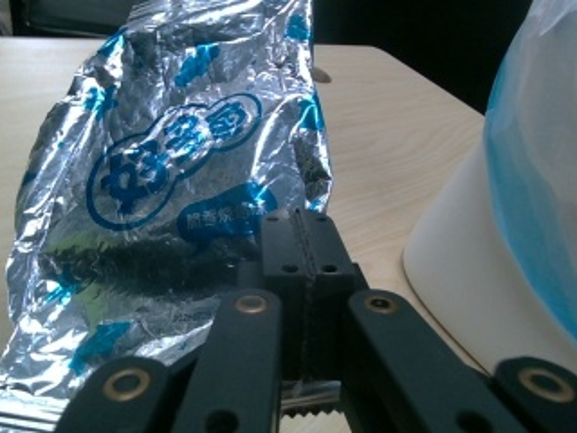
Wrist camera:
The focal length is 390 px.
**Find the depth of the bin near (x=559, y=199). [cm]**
18.1 centimeters.

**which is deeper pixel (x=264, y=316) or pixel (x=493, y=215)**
Pixel (x=493, y=215).

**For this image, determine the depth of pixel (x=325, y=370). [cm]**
8.3 centimeters.

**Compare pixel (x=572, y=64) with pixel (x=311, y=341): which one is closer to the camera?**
Pixel (x=311, y=341).

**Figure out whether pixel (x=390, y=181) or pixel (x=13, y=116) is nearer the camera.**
Pixel (x=13, y=116).

